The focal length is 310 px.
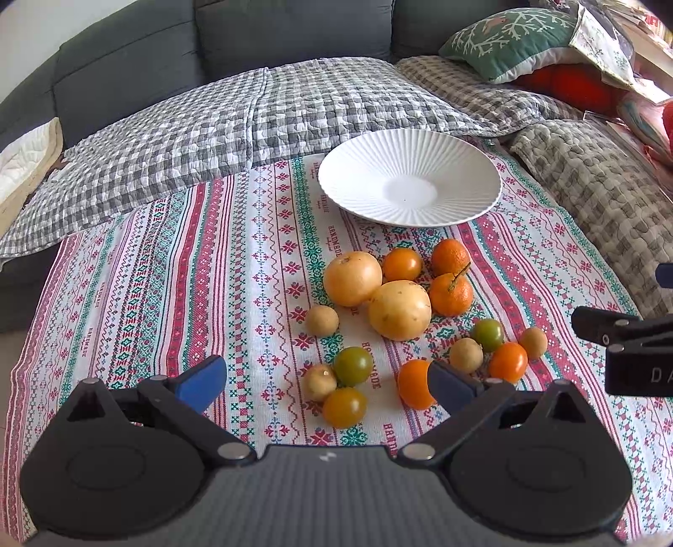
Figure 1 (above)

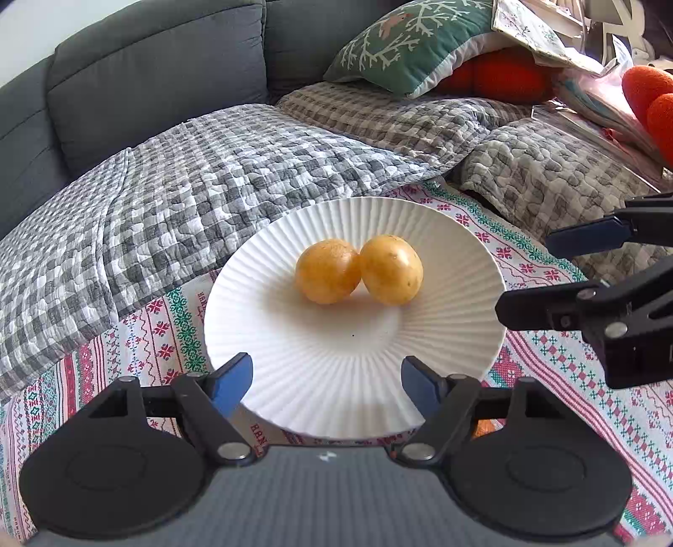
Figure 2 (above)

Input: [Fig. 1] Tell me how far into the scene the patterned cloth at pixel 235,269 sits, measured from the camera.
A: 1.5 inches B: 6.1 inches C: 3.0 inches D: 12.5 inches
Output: D: 12.5 inches
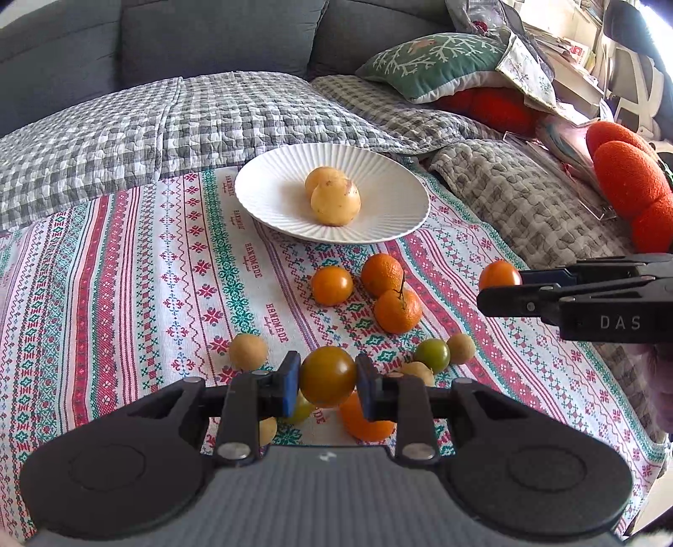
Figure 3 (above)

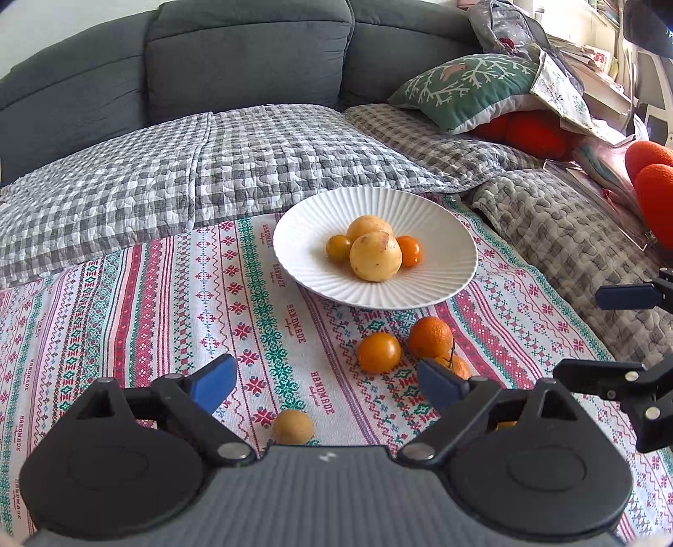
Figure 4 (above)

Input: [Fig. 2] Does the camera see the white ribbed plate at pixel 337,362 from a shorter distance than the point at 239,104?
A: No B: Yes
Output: B: Yes
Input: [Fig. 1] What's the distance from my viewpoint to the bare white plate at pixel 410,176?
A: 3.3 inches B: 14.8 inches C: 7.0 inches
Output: B: 14.8 inches
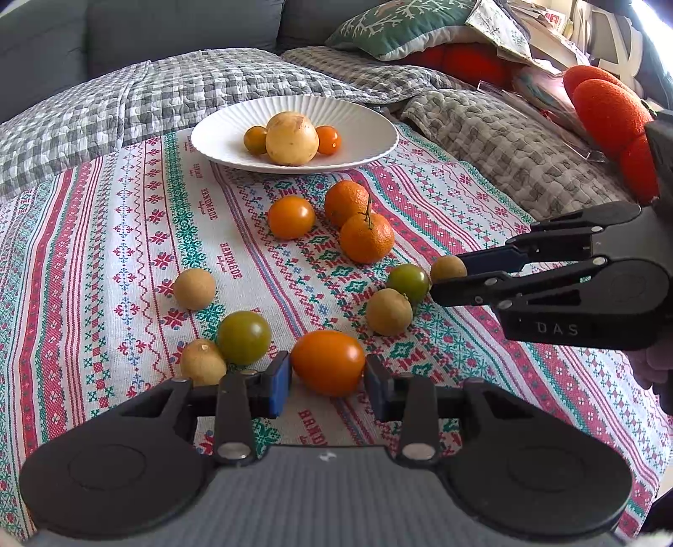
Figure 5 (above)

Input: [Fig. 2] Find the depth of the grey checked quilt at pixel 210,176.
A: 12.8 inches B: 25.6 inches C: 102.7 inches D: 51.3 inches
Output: A: 12.8 inches
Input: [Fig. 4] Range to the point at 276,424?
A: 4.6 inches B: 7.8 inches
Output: B: 7.8 inches
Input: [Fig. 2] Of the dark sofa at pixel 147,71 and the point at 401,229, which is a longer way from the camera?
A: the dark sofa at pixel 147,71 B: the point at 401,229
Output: A: the dark sofa at pixel 147,71
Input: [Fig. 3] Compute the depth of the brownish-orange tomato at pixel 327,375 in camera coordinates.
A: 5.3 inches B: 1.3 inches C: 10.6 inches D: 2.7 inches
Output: A: 5.3 inches
